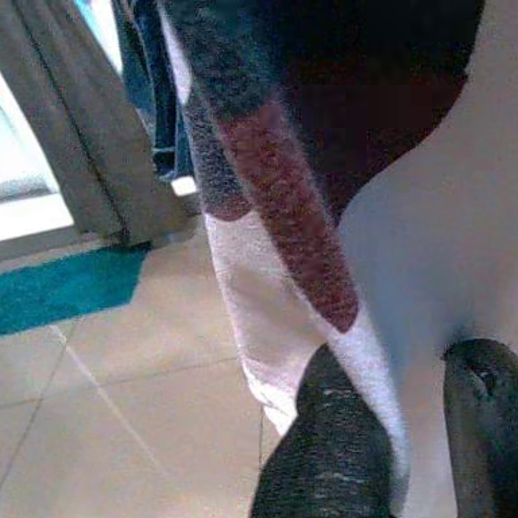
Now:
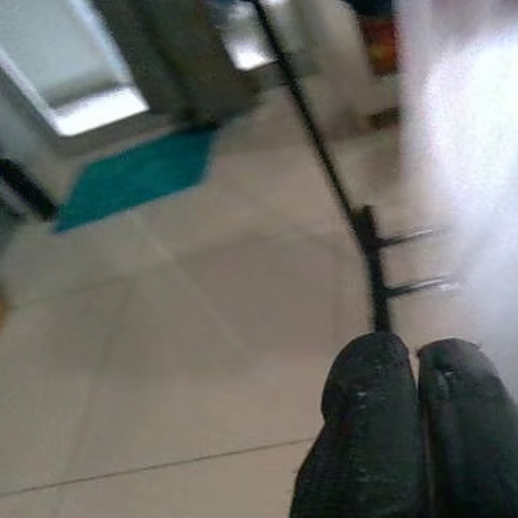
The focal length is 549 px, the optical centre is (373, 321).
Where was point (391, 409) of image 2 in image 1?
on the gripper
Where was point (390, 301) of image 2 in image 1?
hidden
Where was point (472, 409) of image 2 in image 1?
on the gripper
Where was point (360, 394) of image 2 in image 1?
on the gripper
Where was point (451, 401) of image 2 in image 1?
on the gripper
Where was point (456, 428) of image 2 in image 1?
on the gripper
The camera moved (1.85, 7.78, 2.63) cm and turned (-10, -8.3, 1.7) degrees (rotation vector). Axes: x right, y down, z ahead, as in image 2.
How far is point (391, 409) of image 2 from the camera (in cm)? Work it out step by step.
Match in image 1: it moves with the camera, so can't triangulate
Depth by eye ~ 6.7 cm
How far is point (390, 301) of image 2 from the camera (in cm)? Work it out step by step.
Match in image 1: hidden, so can't triangulate
Depth by eye ~ 102.3 cm
